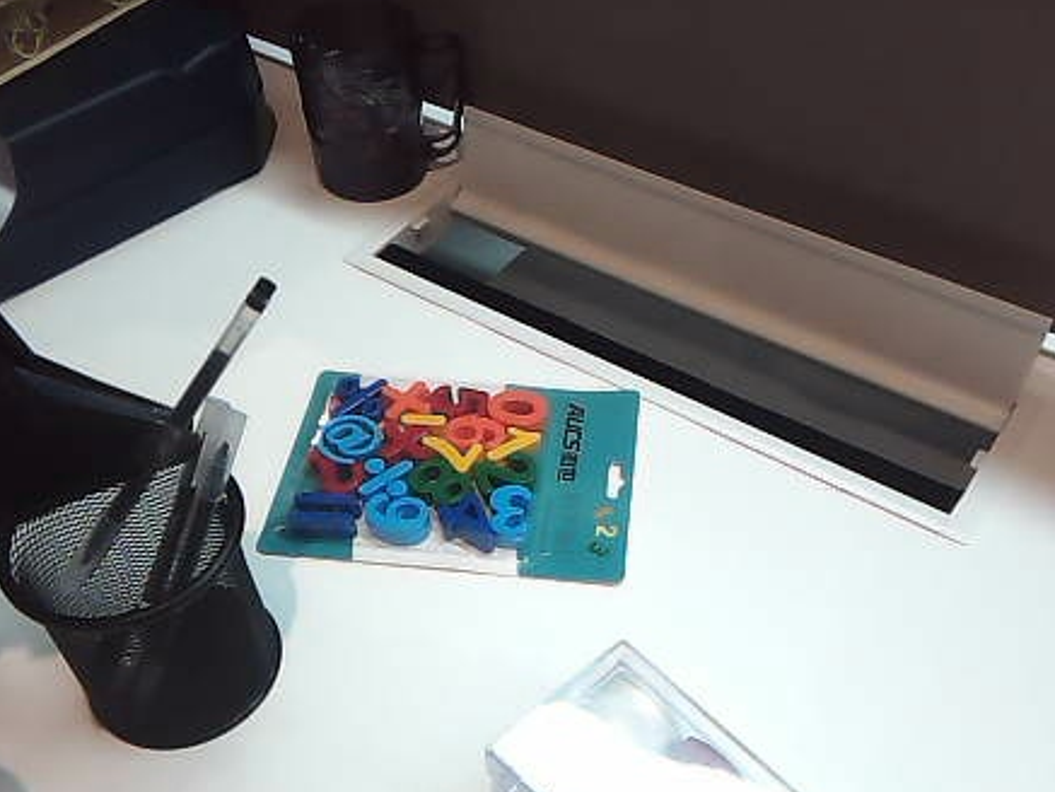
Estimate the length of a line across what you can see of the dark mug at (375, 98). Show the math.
Real size: about 10.1 cm
Edges: (303, 106), (461, 89)
Apparent size = sqrt((461 - 303)^2 + (106 - 89)^2) = 159 px
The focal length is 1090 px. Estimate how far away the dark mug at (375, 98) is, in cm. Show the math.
Distance from the camera = focal length * real size / apparent size = 1090 * 10.1 / 159 = 69.2 cm
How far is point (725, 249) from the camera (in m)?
0.63
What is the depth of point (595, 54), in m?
0.64
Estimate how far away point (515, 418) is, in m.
0.57
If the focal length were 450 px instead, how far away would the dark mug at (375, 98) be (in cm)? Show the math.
Distance from the camera = focal length * real size / apparent size = 450 * 10.1 / 159 = 28.6 cm
